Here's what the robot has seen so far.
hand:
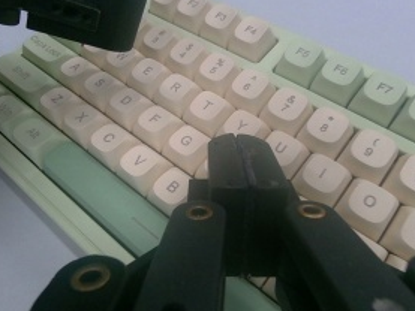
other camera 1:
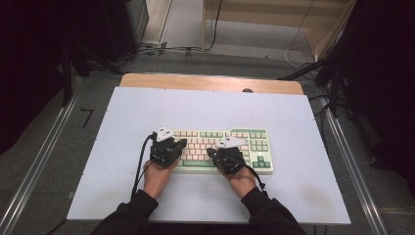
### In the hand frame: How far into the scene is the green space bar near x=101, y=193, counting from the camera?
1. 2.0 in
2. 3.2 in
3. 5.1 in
3. 5.1 in

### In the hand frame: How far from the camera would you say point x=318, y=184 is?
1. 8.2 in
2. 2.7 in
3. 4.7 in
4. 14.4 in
3. 4.7 in

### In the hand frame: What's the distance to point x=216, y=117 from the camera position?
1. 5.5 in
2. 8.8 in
1. 5.5 in

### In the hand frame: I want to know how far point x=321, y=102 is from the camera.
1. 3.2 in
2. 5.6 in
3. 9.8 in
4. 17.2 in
2. 5.6 in

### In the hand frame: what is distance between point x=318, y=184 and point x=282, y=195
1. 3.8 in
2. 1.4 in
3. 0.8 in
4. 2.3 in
4. 2.3 in

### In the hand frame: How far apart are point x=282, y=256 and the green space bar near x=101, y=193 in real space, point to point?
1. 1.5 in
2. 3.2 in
2. 3.2 in

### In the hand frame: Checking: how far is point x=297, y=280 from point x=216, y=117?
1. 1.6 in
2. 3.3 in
2. 3.3 in

